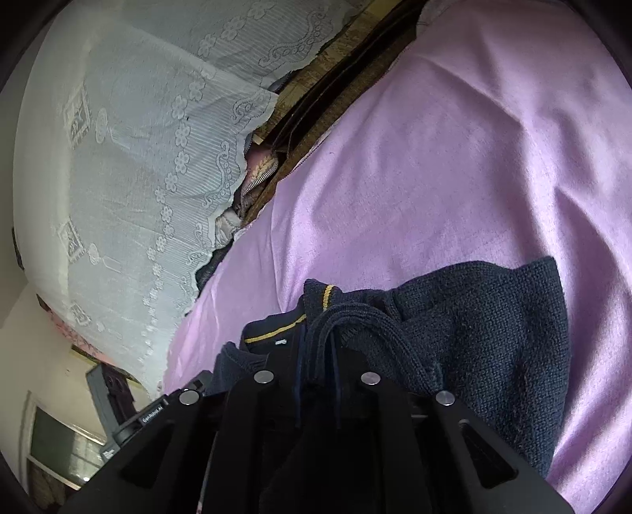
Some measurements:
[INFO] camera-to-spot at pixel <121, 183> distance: 43.5 cm
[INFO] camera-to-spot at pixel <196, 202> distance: 49.4 cm
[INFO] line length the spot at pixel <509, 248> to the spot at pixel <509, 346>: 4.7 cm
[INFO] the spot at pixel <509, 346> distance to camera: 6.3 cm
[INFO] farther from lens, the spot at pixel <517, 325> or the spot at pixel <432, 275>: the spot at pixel <432, 275>
